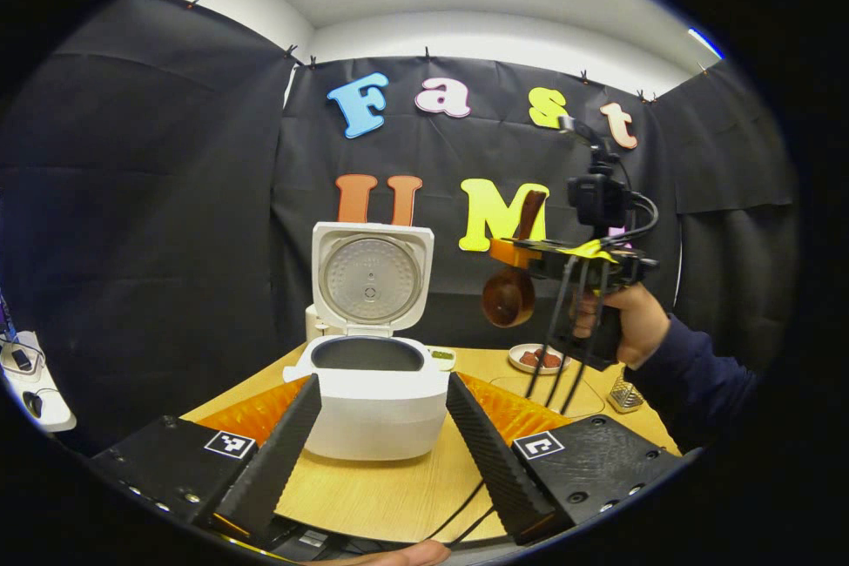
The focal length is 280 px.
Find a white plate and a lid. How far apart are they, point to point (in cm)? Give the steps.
White plate: at (521, 349), depth ≈ 73.6 cm
Lid: at (370, 258), depth ≈ 51.2 cm
Gap across the image ≈ 53.0 cm
Depth gap = 73.6 − 51.2 = 22.4 cm
Straight-line distance = √(gap across the image² + depth gap²) = √(53.0² + 22.4²) = 57.5 cm
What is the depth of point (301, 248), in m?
0.96
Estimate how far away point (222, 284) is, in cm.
78.0
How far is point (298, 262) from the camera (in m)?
0.98
